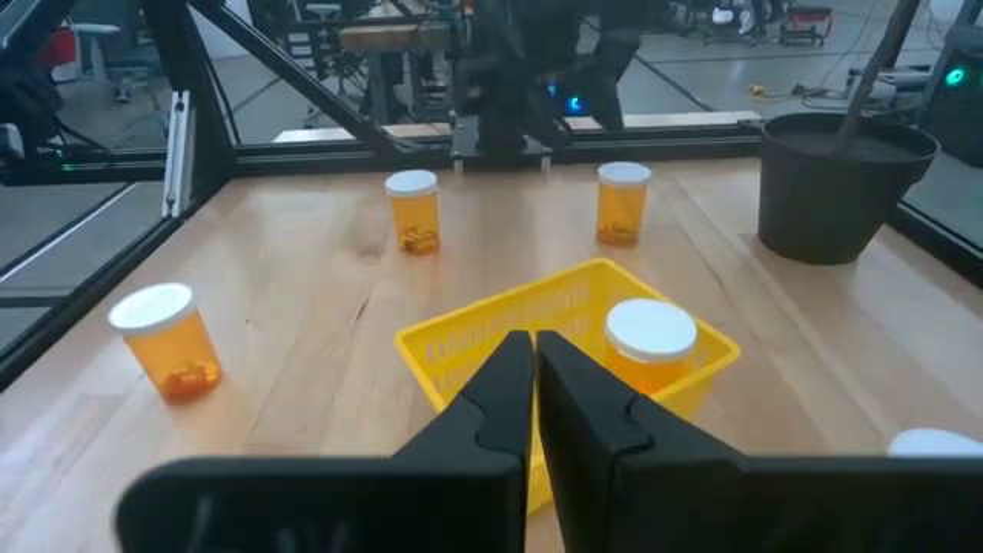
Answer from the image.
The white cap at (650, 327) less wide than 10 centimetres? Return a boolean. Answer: True
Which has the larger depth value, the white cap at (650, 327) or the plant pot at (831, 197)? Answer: The plant pot.
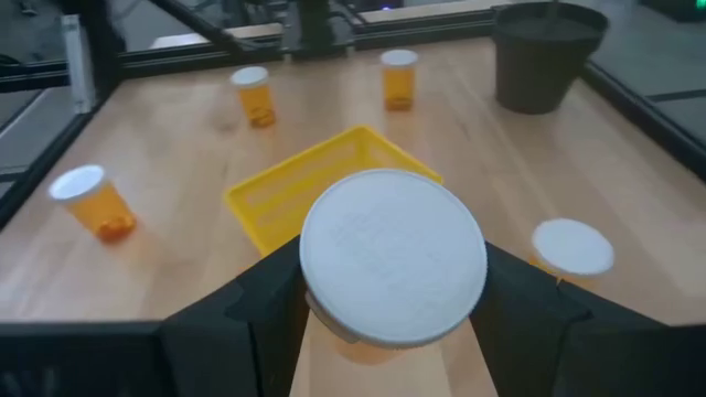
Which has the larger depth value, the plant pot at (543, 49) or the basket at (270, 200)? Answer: The plant pot.
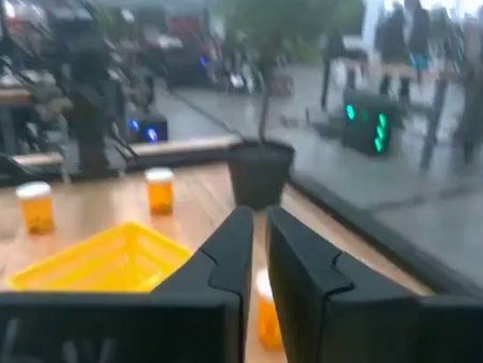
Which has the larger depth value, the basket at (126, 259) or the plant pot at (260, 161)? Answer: The plant pot.
